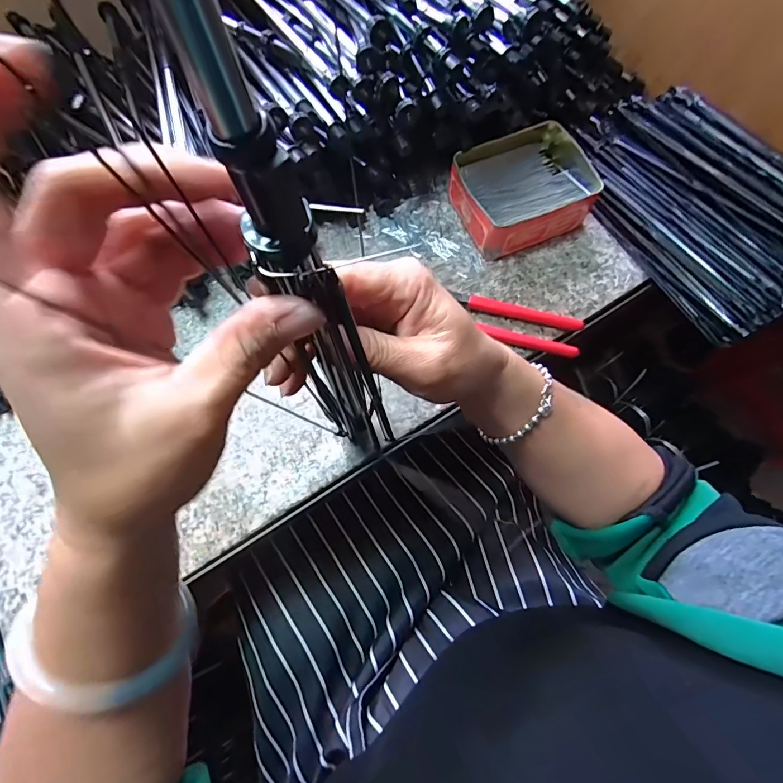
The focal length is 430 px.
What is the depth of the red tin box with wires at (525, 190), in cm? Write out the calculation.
Edge pixels: (457, 214), (591, 164)
Actual size ~ 14.1 cm
Size in pixels = sqrt((591 - 457)**2 + (214 - 164)**2) = 143 px
Depth = focal length * actual size / size in pixels = 430 * 14.1 / 143 = 42.4 cm
